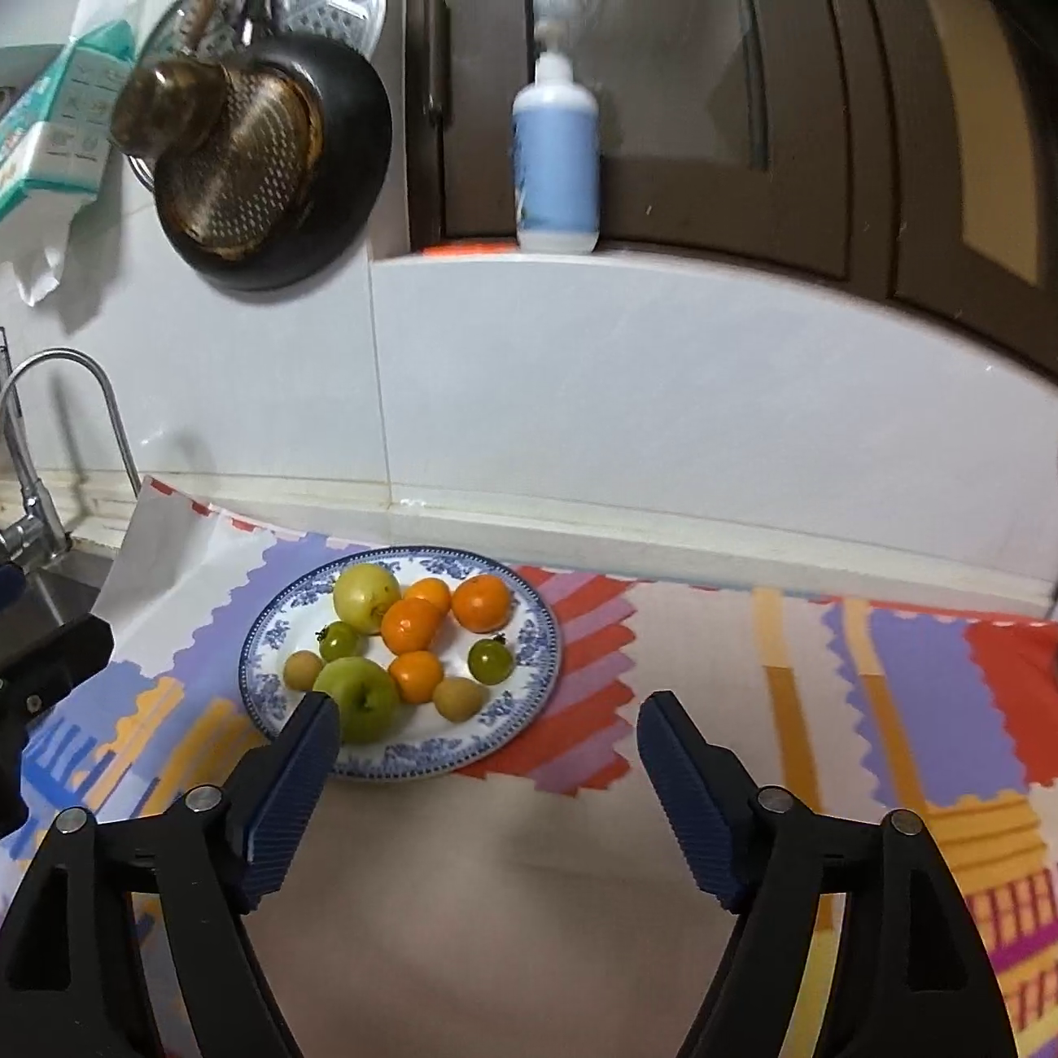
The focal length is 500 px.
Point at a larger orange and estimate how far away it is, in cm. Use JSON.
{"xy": [479, 604], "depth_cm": 33.6}
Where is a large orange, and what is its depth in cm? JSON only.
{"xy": [411, 622], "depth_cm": 30.9}
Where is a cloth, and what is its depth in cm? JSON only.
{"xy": [515, 905], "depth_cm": 19.5}
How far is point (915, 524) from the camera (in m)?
0.31
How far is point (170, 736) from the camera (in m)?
0.27
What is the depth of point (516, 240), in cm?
33.6
